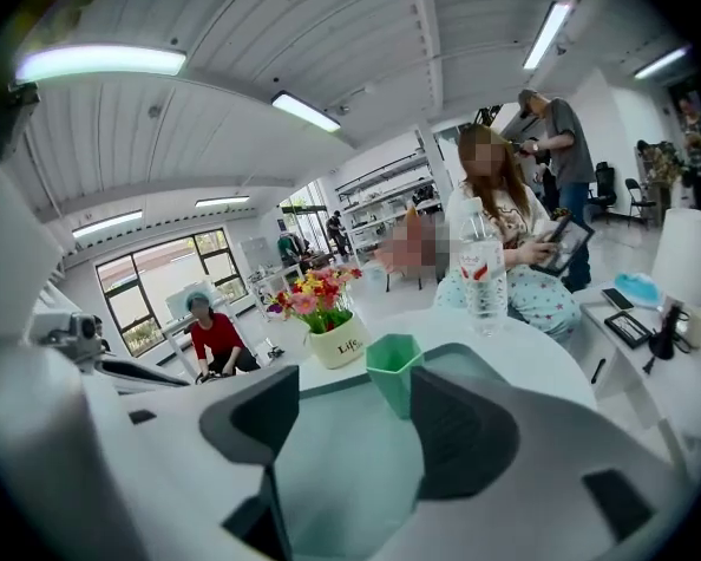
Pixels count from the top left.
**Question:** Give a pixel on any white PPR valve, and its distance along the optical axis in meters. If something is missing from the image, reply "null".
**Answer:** null

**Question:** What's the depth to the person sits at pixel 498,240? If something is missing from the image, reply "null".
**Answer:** The estimated depth of the person sits at pixel 498,240 from the camera is 0.21 m.

